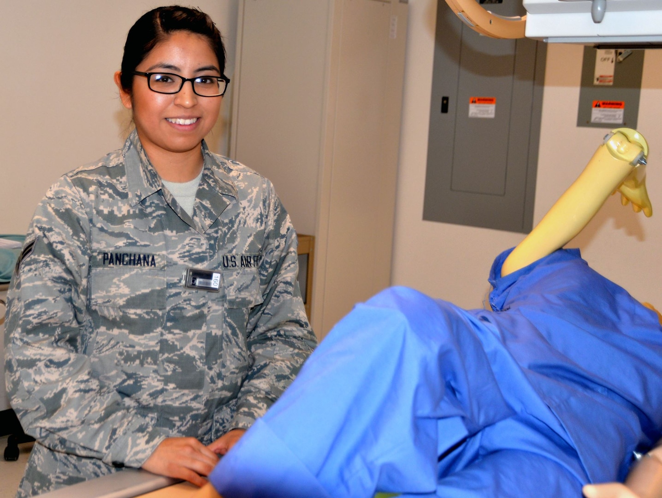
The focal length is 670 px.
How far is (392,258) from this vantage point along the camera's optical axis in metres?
4.08

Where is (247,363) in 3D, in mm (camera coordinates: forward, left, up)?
(1448, 181, -248)

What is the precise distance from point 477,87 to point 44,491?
119 inches

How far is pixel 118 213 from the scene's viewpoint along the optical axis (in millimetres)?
1326

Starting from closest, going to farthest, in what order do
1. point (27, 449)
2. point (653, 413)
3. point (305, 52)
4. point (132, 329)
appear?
1. point (653, 413)
2. point (132, 329)
3. point (27, 449)
4. point (305, 52)

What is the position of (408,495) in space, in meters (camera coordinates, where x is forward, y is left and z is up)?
(0.72, -0.08, -0.26)

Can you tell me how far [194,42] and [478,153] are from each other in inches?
99.9

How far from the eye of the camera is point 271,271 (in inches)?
59.2

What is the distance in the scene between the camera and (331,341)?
73 cm

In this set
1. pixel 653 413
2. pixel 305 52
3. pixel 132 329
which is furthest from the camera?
pixel 305 52

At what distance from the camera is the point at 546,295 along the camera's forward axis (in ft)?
3.74

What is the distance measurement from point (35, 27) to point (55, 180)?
71 centimetres

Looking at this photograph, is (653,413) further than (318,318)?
No

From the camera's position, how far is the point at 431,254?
3934mm

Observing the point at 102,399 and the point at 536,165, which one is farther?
the point at 536,165

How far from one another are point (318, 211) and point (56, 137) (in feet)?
4.36

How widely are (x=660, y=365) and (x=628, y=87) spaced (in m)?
2.49

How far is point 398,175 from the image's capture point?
13.2ft

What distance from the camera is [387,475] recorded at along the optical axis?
0.70 m

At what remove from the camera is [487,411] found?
81 cm

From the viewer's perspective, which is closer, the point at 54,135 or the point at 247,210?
the point at 247,210

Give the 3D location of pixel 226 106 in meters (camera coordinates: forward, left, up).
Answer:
(3.96, 0.62, 0.84)

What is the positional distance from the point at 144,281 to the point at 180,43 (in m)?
0.49
